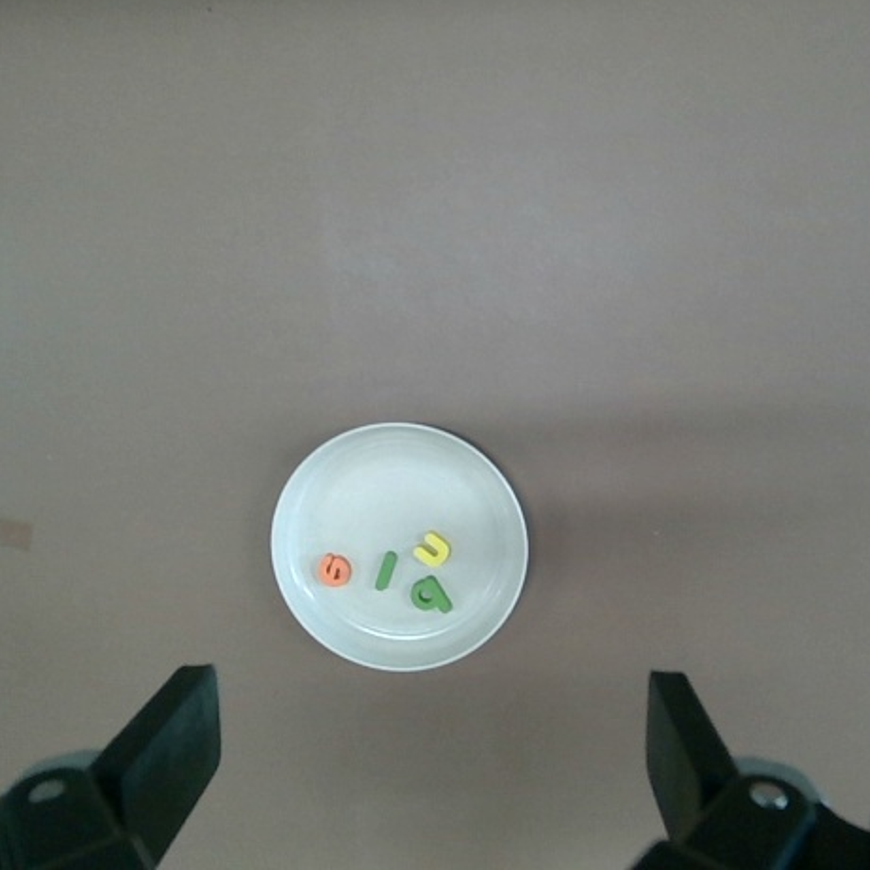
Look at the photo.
I need the approach-axis distance from the fingertips to the beige plate near (370,484).
1. 10.0 in 2. 16.3 in 3. 26.5 in 4. 43.1 in
Answer: 2.
Relative to my fingertips, how far to the side is the beige plate near (370,484)?
1. 3.1 in right 2. 3.1 in left
Answer: 2.
